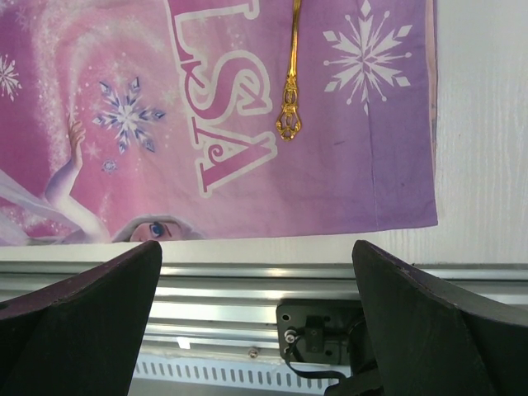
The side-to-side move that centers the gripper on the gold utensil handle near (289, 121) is 2.5 cm right.
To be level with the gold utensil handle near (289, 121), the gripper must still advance 14.0 cm.
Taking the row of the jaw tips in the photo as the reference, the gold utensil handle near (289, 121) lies above it.
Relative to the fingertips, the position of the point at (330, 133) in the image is higher.
